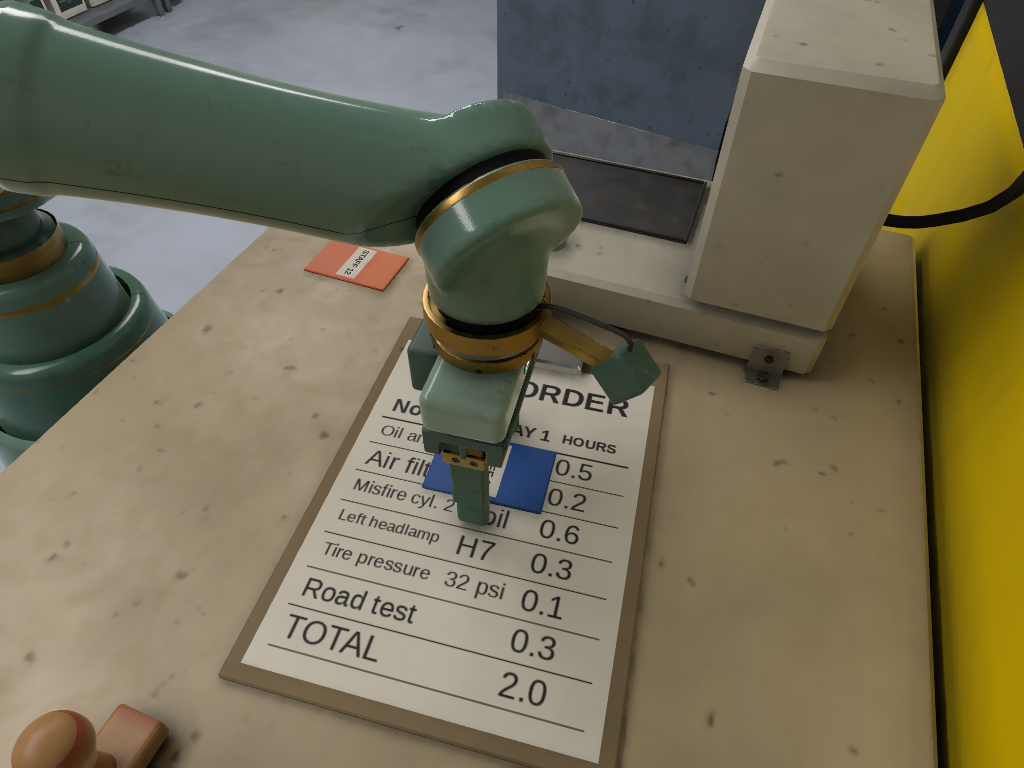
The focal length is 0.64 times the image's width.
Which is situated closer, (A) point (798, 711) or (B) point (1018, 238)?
(A) point (798, 711)

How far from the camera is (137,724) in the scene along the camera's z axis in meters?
0.354

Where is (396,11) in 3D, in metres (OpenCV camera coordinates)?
(-0.609, -1.962, 3.519)

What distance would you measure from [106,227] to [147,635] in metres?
2.199

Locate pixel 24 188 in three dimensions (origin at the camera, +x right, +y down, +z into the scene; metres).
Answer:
(-0.188, -0.075, 0.258)

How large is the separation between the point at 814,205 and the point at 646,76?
5.752 feet

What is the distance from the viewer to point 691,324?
550mm

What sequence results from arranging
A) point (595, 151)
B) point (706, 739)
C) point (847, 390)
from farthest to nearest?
point (595, 151), point (847, 390), point (706, 739)

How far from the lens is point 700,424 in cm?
51.8

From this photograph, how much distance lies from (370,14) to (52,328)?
321.6 centimetres

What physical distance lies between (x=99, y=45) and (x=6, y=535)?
355mm

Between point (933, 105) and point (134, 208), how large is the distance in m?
2.454

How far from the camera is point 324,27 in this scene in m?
3.359

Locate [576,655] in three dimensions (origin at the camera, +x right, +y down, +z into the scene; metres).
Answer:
(0.038, 0.160, 0.393)

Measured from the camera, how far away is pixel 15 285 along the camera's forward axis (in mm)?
826

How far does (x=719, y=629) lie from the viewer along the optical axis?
40.9cm

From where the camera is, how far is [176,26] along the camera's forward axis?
3347 mm

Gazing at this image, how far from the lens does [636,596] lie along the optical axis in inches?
16.48

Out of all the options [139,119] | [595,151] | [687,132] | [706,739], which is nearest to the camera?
[139,119]

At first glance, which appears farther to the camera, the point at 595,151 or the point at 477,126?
the point at 595,151

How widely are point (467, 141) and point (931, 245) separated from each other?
22.99 inches

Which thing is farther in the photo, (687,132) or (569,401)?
(687,132)

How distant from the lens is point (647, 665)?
0.394 m
